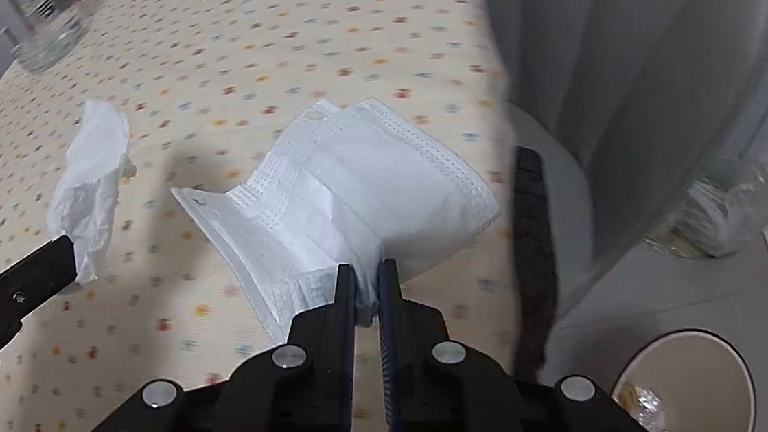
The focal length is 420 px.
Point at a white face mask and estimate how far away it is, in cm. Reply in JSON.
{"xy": [351, 185], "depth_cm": 13.3}
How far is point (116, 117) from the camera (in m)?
0.174
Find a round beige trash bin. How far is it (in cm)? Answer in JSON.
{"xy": [679, 371], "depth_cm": 44.7}
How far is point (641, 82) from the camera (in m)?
0.379
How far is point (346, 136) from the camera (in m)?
0.149
